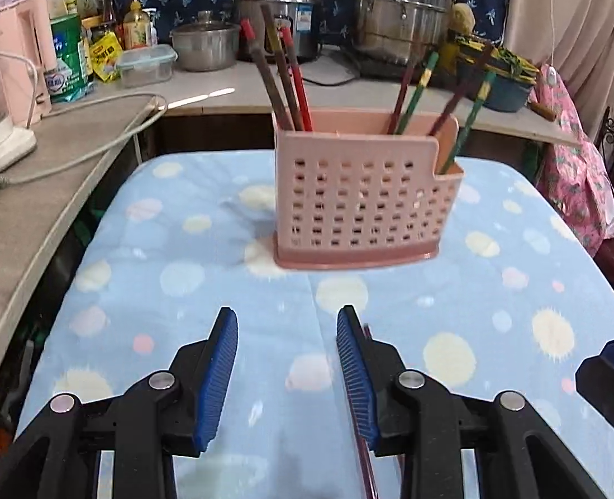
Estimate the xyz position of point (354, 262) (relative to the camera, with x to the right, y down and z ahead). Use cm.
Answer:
(4.9, 1.3, 35.3)

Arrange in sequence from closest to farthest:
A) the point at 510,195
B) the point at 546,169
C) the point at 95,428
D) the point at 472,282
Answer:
the point at 95,428
the point at 472,282
the point at 510,195
the point at 546,169

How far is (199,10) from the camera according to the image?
92.4 centimetres

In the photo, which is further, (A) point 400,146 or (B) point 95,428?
(A) point 400,146

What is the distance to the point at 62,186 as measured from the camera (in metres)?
0.323

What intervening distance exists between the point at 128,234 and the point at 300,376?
0.258 m

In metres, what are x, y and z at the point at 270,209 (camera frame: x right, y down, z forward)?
(-0.045, -0.049, 0.420)

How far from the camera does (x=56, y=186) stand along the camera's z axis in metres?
0.322

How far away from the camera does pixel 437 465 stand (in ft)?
0.175

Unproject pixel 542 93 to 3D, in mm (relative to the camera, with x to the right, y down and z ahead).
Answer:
(819, -511, 882)

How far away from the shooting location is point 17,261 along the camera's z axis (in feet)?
0.775

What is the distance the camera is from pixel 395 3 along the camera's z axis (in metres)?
0.642

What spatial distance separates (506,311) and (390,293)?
133mm

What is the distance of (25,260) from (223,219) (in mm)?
232

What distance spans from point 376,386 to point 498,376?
0.255m

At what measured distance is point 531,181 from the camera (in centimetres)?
89.8

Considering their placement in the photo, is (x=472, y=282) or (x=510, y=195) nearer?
(x=472, y=282)

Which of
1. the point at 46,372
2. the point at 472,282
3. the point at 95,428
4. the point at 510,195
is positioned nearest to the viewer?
the point at 95,428

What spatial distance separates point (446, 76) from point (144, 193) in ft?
2.629

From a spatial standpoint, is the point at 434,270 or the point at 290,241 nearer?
the point at 290,241

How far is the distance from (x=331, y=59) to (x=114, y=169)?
0.713 metres

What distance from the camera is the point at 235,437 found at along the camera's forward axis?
222mm

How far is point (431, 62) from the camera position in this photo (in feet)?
0.944
